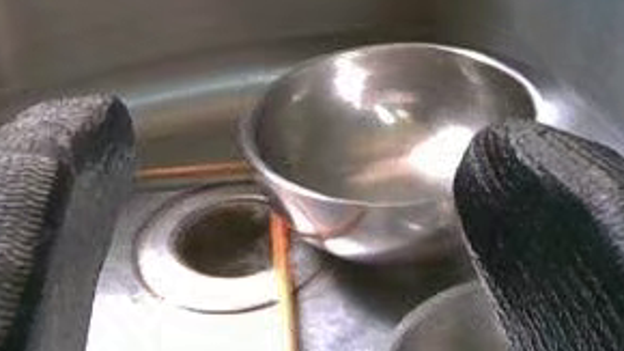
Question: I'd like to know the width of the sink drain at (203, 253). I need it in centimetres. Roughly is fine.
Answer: 8 centimetres

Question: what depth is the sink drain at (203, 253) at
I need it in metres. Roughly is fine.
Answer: 0.49 metres

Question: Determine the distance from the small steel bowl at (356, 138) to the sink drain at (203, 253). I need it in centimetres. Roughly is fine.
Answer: 11 centimetres

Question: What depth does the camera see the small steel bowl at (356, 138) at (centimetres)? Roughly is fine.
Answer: 48 centimetres

